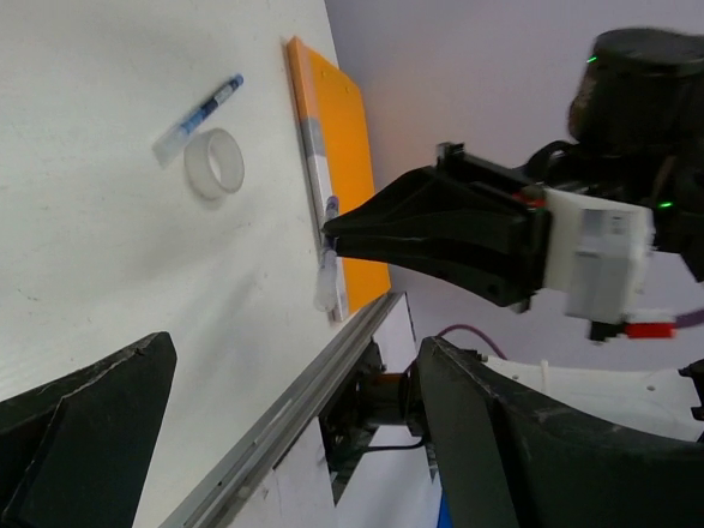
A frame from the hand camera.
Query: how much distance between gripper fingers and the blue pen located at <172, 143>
In millimeters, please. Answer in JSON.
Result: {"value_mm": 238}
